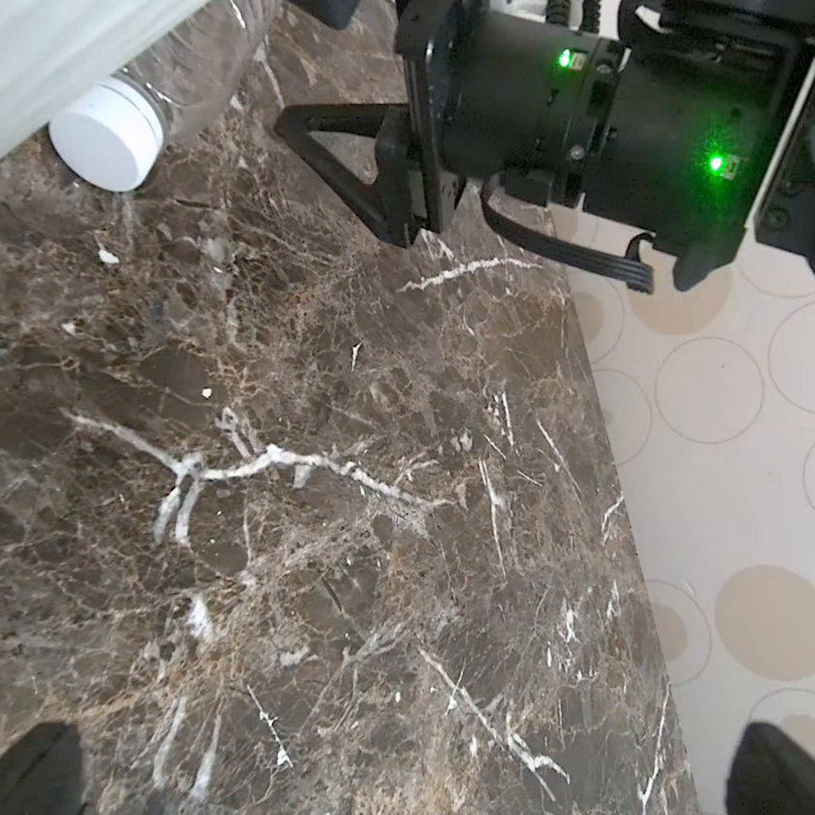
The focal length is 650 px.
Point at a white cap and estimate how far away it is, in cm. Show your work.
Pixel: (106, 136)
Edge pixels: (72, 170), (154, 107)
Apparent size = sqrt((154 - 72)^2 + (170 - 107)^2) = 103 px
Physical size: about 3.5 cm
Depth = focal length * physical size / apparent size = 650 * 3.5 / 103 = 22.1 cm
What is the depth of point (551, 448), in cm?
52.9
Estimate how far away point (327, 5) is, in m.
0.203
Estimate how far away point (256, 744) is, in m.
0.228
